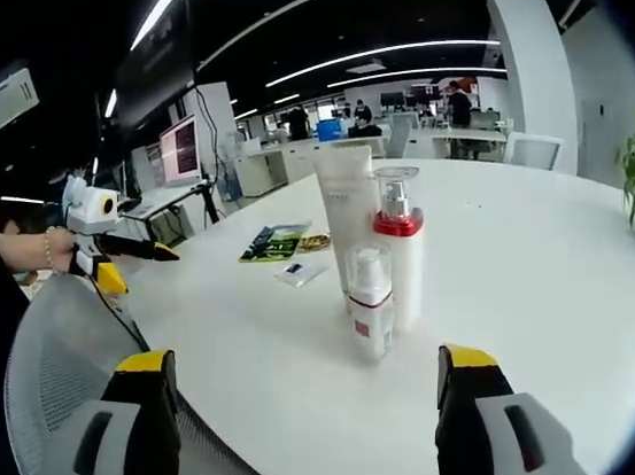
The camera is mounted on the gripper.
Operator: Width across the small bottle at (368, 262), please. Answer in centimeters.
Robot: 3.4 centimetres
